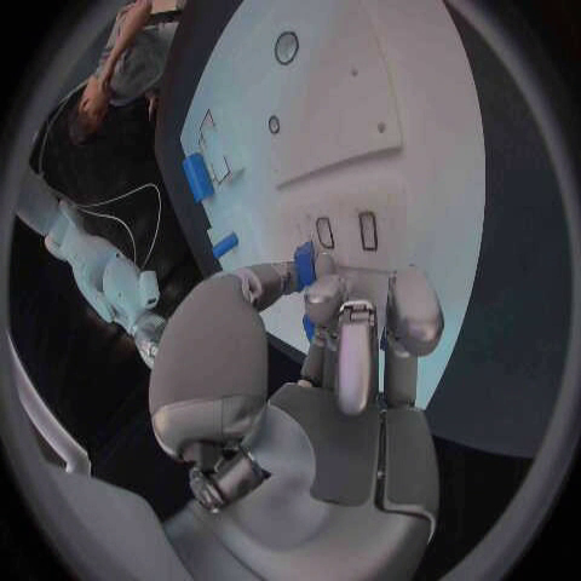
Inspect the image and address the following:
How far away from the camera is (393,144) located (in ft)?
0.223

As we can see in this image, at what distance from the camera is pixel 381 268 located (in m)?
0.112

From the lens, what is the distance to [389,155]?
7.8 centimetres

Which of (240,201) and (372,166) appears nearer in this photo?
(372,166)

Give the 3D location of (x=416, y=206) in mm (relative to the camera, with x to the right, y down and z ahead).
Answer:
(78, -42, 81)

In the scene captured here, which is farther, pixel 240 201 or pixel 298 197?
pixel 240 201

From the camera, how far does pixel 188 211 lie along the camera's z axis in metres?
0.364

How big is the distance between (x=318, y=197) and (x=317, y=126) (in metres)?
0.044

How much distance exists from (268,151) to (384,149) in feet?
0.321

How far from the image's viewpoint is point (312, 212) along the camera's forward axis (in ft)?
0.428

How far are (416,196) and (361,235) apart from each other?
0.148 ft

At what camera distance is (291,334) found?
0.296m

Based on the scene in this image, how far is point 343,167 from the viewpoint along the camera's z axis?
0.101 metres

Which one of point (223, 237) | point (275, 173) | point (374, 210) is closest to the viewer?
point (374, 210)

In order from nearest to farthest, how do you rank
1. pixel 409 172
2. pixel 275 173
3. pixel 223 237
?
pixel 409 172 → pixel 275 173 → pixel 223 237

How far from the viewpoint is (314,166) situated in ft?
0.350

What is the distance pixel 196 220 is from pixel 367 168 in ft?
1.299

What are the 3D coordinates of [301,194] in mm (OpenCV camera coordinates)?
(7, -66, 131)

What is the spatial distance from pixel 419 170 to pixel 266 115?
0.392 ft

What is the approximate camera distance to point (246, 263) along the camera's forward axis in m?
0.243

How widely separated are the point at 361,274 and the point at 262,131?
0.134 metres

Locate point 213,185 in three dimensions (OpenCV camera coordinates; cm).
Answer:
(-12.5, -13.1, 21.8)

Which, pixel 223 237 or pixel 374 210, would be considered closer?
pixel 374 210
